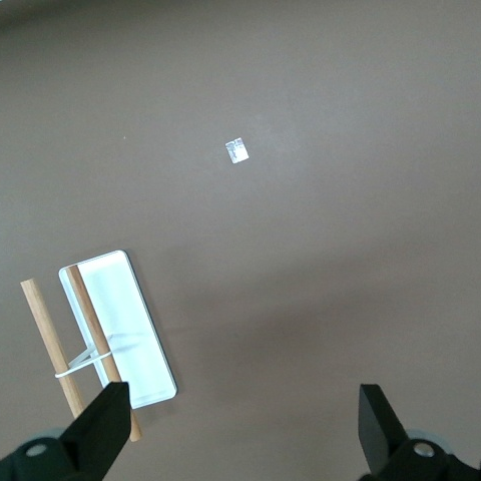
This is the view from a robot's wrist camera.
The gripper is lined up with the small pale scrap at <237, 150> once it moves 4 cm to the left and 16 cm up.
The axial distance from the jaws to the small pale scrap at <237, 150> is 40 cm.
